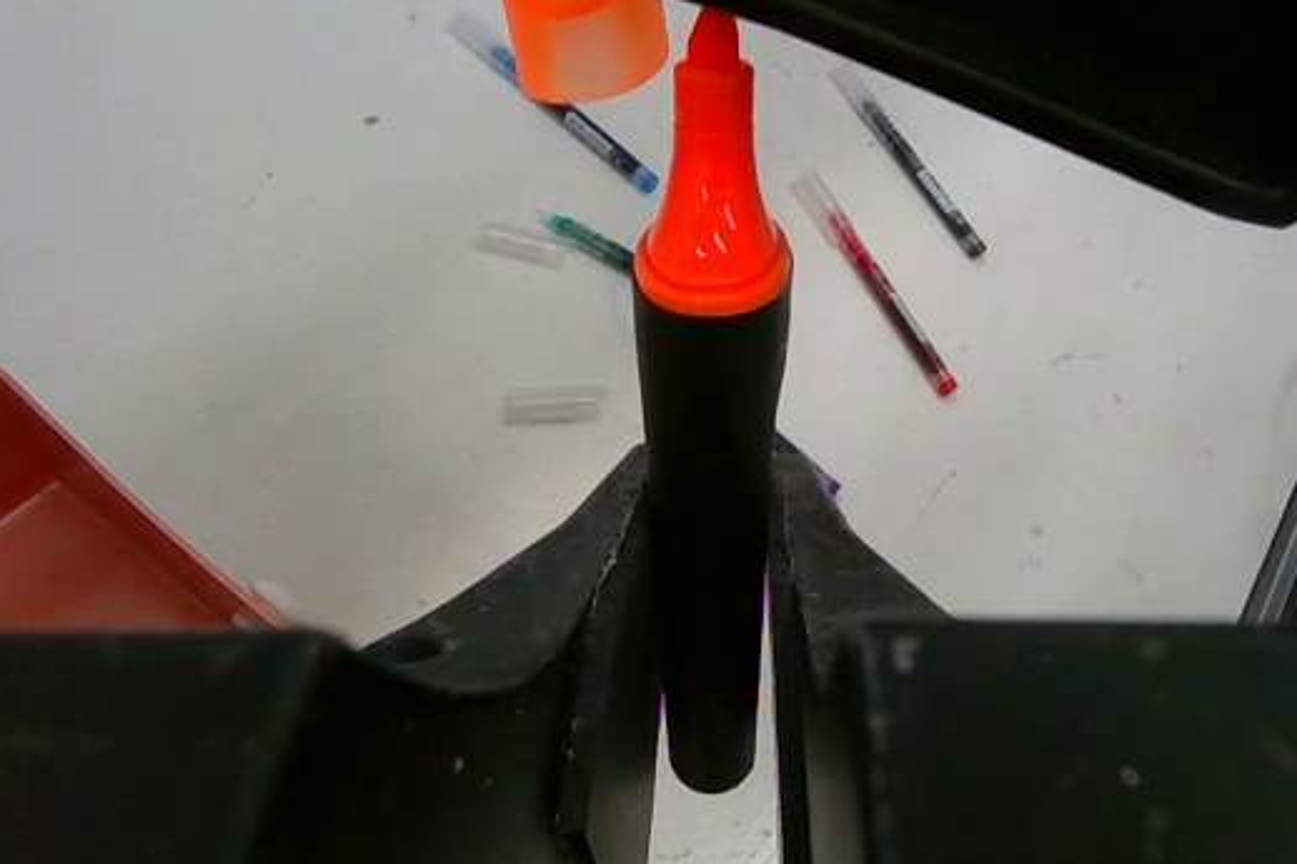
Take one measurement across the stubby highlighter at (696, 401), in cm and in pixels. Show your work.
Real size ≈ 1.5 cm
Edge pixels: (642, 401), (777, 401)
Size in pixels = 777 - 642 = 135 px
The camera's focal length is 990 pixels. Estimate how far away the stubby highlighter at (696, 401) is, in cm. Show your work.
Depth = focal length × real size / size in pixels = 990 × 1.5 / 135 = 11.0 cm
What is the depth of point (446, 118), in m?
0.49
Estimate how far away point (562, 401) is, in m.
0.43
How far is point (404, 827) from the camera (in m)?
0.05
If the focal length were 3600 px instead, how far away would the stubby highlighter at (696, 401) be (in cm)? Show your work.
Depth = focal length × real size / size in pixels = 3600 × 1.5 / 135 = 40.0 cm
